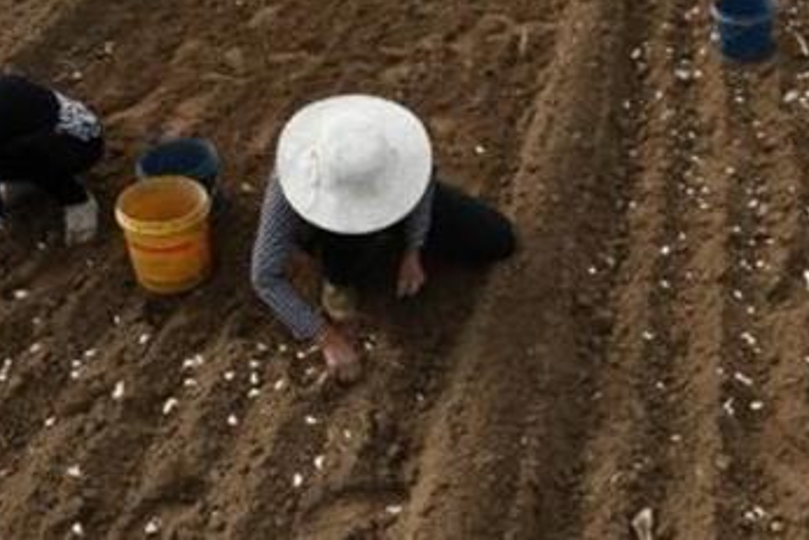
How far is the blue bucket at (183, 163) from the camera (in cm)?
566.8
